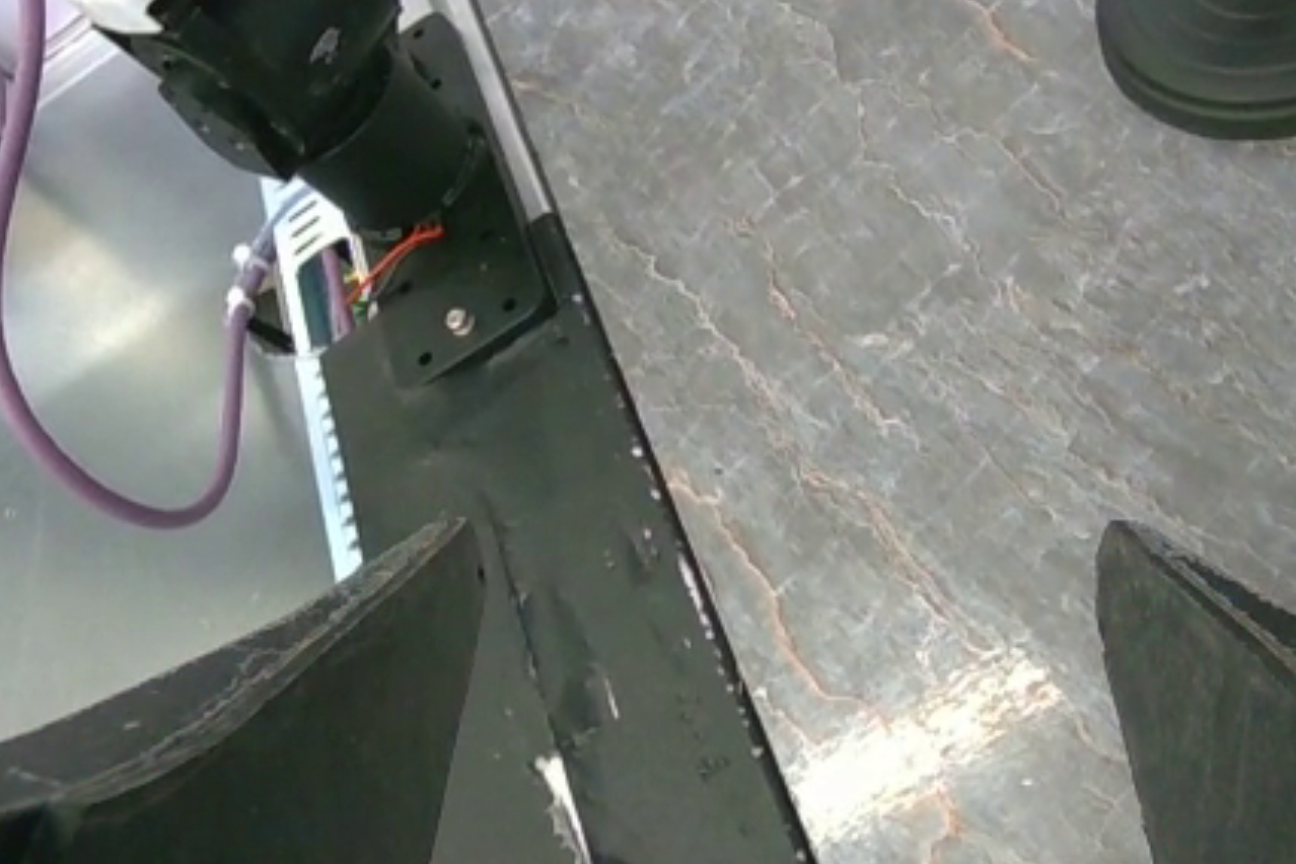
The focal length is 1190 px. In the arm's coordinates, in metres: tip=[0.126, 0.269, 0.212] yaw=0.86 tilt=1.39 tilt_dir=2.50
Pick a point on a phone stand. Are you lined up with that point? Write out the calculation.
Phone stand: pixel (1273, 10)
Where the gripper would land if lowered straight down: (1077, 809)
Gap right in the picture ≈ 0.095 m
Gap up in the picture ≈ 0.230 m
Picture right, in the arm's axes = (cos(yaw), sin(yaw)) = (cos(0.86), sin(0.86)) = (0.652, 0.758)
Picture up, in the arm's axes = (-sin(yaw), cos(yaw)) = (-0.758, 0.652)
Move = gap right × picture right + gap up × picture up = 0.095 × (0.652, 0.758) + 0.230 × (-0.758, 0.652) = (-0.112, 0.222) m
Goal = tip + move = (0.126, 0.269) + (-0.112, 0.222) = (0.014, 0.491) m
Distance to move = √((-0.112)² + 0.222²) = 0.249 m
Lined up (within 0.02 m)? 0.249 ≥ 0.02, so no
